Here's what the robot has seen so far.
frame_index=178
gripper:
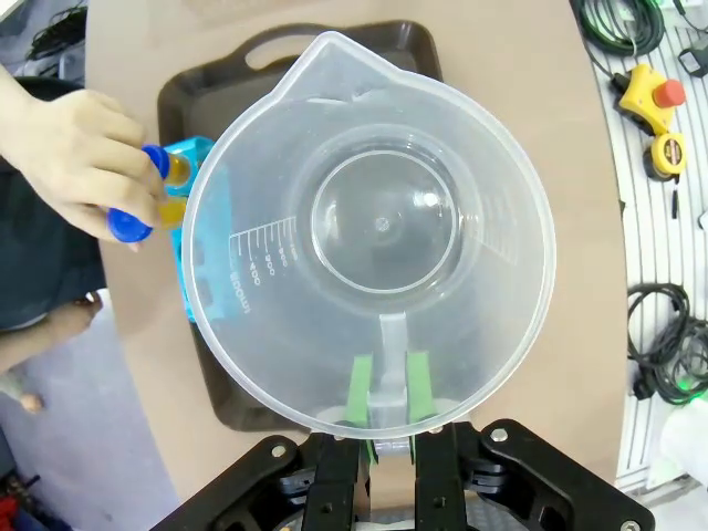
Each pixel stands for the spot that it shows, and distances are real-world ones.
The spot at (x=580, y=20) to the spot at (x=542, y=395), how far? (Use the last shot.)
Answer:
51.5 centimeters
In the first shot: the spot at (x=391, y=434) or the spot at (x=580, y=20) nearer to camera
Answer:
the spot at (x=391, y=434)
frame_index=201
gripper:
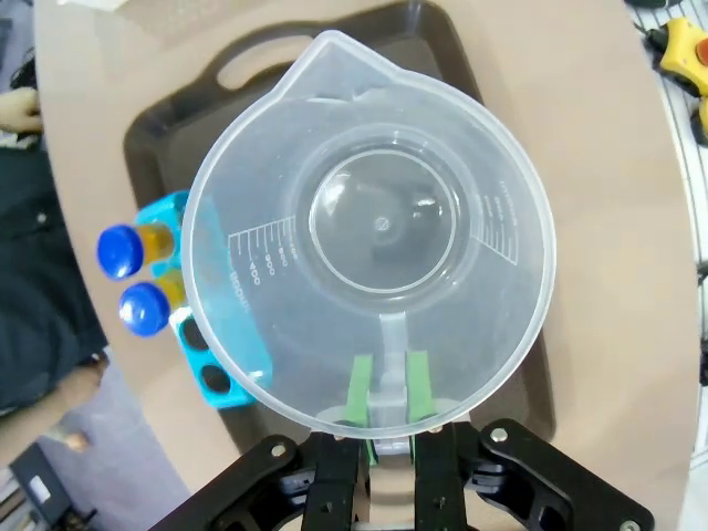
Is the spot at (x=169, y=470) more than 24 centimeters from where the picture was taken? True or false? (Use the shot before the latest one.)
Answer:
true
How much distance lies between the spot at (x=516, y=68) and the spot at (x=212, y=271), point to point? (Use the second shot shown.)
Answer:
28.9 centimeters
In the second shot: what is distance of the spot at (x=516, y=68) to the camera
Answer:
27.5 centimeters
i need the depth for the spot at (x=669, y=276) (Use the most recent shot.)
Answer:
28.9 centimeters
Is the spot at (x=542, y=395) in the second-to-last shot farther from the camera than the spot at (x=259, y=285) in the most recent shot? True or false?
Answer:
true
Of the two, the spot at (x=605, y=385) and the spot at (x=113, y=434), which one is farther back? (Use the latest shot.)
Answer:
the spot at (x=113, y=434)
